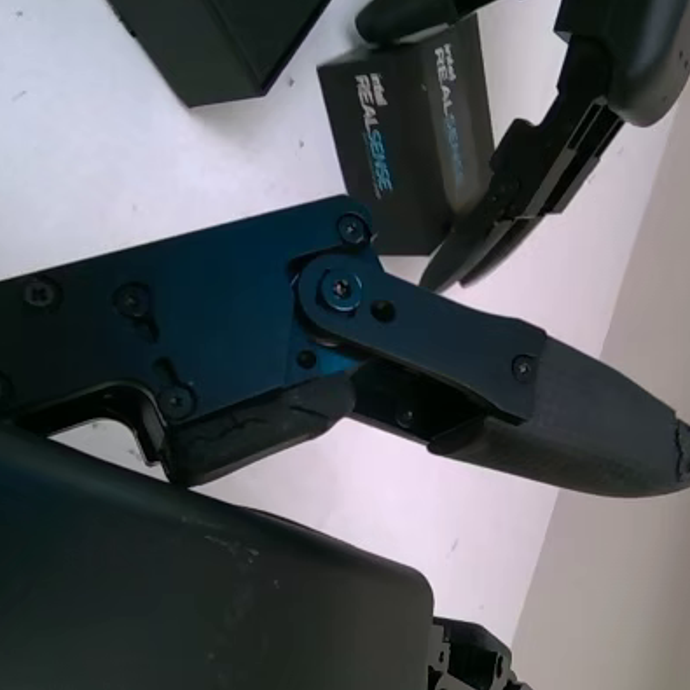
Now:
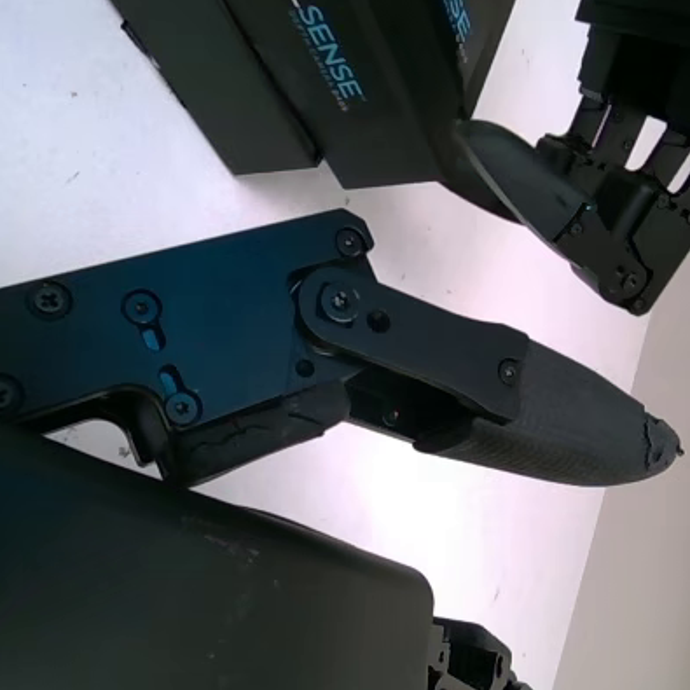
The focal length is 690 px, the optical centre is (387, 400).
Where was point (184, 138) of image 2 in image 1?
[134, 68]
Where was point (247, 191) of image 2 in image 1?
[198, 125]
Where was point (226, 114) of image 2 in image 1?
[174, 43]
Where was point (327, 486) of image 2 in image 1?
hidden
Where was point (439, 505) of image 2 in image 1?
[395, 455]
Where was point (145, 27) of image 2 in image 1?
out of view
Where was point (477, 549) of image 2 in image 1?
[434, 502]
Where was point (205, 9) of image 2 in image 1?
out of view
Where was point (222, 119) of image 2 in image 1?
[170, 49]
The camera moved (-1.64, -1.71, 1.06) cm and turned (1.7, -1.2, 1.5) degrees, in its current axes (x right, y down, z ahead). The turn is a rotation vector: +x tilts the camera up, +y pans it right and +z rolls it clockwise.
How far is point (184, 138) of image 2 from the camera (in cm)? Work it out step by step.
Match in image 1: (134, 68)
Lens distortion: small
With the camera's turn undone = (134, 68) rotated by (-1.7, 1.2, -1.5) degrees = (145, 102)
Parallax in x = 145 - 184 = -39 px
Pixels from centre = 145 - 387 = -242 px
Depth = (focal length * move right - pixels from centre * move ahead) / parallax = (690 * (-1.64) - (-242) * 1.06) / (-39) = (-1131.6 - (-256.52)) / (-39) = -875.08 / (-39) = 22.4 cm
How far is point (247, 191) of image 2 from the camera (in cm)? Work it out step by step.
Match in image 1: (198, 125)
Lens distortion: small
With the camera's turn undone = (198, 125) rotated by (-1.7, 1.2, -1.5) degrees = (209, 155)
Parallax in x = 209 - 247 = -38 px
Pixels from centre = 209 - 387 = -178 px
Depth = (focal length * move right - pixels from centre * move ahead) / parallax = (690 * (-1.64) - (-178) * 1.06) / (-38) = (-1131.6 - (-188.68)) / (-38) = -942.92 / (-38) = 24.8 cm
